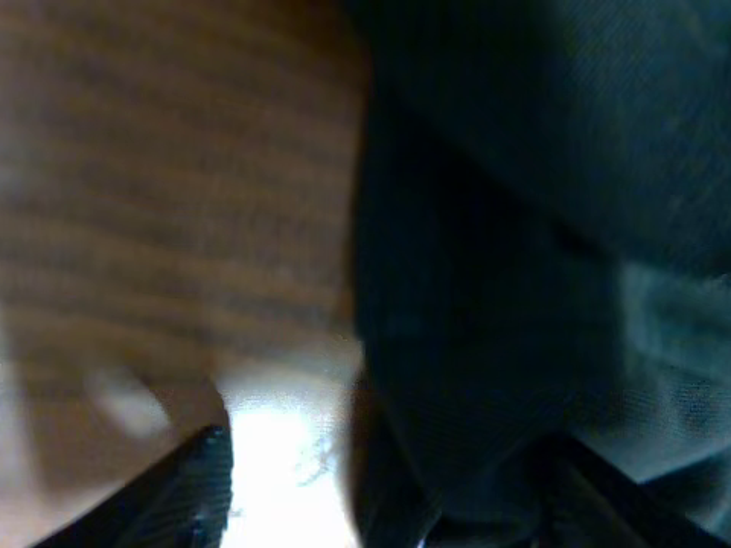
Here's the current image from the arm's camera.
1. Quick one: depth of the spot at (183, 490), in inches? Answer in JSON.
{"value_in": 2.8}
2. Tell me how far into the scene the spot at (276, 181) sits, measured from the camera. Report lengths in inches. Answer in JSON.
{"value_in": 3.5}
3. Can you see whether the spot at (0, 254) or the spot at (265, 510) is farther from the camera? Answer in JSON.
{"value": "spot at (265, 510)"}
